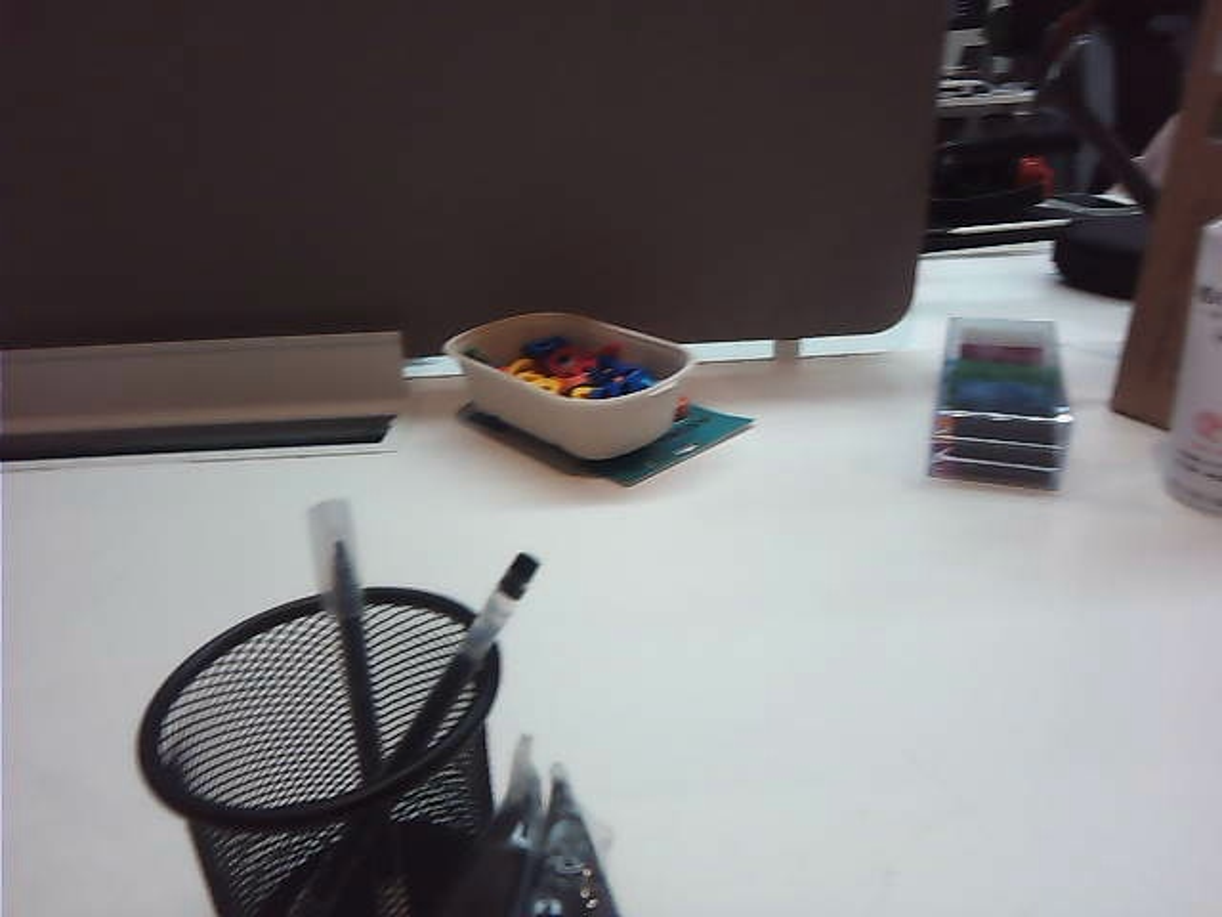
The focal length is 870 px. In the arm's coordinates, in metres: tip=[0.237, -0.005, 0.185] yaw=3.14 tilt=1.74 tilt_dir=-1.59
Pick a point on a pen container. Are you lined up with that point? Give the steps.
Pen container: at (249, 734)
Where the gripper would land if lowered vertically: below the picture
Error right in the picture ≈ -0.106 m
Error up in the picture ≈ 0.128 m
Picture right, in the arm's axes = (cos(yaw), sin(yaw)) = (cos(3.14), sin(3.14)) = (-1.000, 0.002)
Picture up, in the arm's axes = (-sin(yaw), cos(yaw)) = (-0.002, -1.000)
Move = error right · picture right + error up · picture up = -0.106 · (-1.000, 0.002) + 0.128 · (-0.002, -1.000) = (0.106, -0.128) m
Target = tip + move = (0.237, -0.005) + (0.106, -0.128) = (0.343, -0.133) m
Distance to move = √(0.106² + (-0.128)²) = 0.166 m
Lined up (within 0.02 m)? 0.166 ≥ 0.02, so no
